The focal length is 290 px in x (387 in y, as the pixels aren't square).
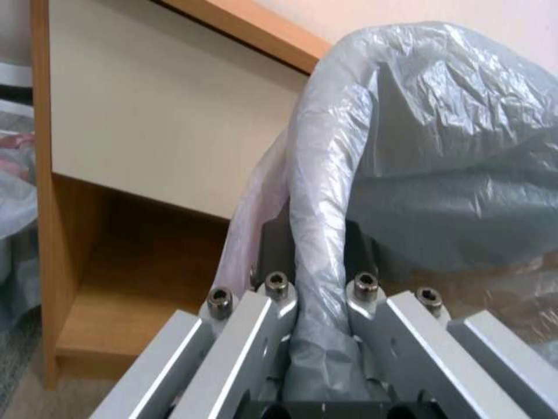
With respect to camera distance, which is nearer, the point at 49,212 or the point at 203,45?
the point at 203,45

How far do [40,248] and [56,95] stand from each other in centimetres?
13.9

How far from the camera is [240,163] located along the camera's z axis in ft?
1.004

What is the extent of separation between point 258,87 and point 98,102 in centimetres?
14.6

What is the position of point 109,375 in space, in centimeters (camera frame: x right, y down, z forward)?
(-25.6, 19.0, 42.3)

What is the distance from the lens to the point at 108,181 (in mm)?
287

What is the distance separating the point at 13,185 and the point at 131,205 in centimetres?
19.3

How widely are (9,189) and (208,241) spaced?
0.338m

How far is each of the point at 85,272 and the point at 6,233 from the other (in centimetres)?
10.7

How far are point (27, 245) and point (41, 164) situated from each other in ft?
0.717

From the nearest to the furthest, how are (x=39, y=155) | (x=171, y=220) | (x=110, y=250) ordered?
(x=39, y=155)
(x=110, y=250)
(x=171, y=220)

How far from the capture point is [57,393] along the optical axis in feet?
1.292

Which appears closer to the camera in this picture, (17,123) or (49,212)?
(49,212)

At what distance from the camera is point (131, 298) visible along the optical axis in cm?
46.2

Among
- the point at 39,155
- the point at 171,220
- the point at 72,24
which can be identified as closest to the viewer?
the point at 72,24

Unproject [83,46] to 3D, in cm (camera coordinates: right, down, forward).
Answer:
(-16.2, -10.0, 23.2)

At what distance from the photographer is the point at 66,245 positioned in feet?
1.138

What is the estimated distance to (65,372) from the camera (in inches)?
15.82

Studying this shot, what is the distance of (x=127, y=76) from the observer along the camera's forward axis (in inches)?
9.79

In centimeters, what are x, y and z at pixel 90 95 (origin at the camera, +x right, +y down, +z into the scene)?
(-16.8, -7.5, 24.9)

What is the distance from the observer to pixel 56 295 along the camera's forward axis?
34.1 cm

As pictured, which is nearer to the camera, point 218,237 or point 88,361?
point 88,361

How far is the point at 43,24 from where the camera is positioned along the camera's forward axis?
221mm
